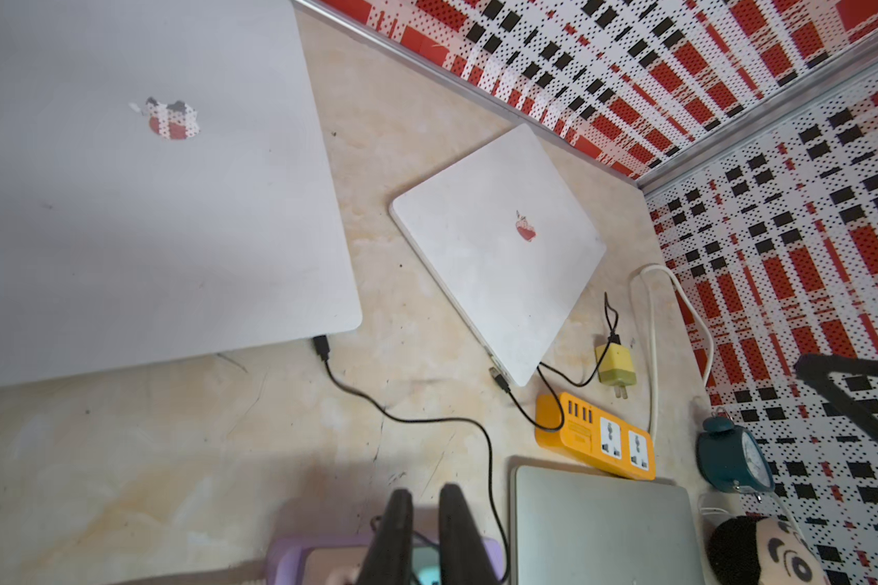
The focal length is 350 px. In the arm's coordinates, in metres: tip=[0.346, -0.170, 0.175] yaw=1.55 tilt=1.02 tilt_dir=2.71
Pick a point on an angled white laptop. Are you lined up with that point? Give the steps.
Angled white laptop: pixel (496, 225)
Going straight down, the gripper lands at: (284, 488)
Error right in the image ≈ 0.188 m
Error up in the image ≈ 0.248 m
Image right, in the arm's axes = (cos(yaw), sin(yaw)) = (cos(1.55), sin(1.55)) = (0.021, 1.000)
Image up, in the arm's axes = (-sin(yaw), cos(yaw)) = (-1.000, 0.021)
Move = error right * image right + error up * image up = 0.188 * (0.021, 1.000) + 0.248 * (-1.000, 0.021) = (-0.244, 0.193) m
New position = tip + move = (0.346, -0.170) + (-0.244, 0.193) = (0.102, 0.023) m
Distance to move = sqrt((-0.244)^2 + 0.193^2) = 0.311 m
Lined up (within 0.02 m)? 0.311 >= 0.02, so no
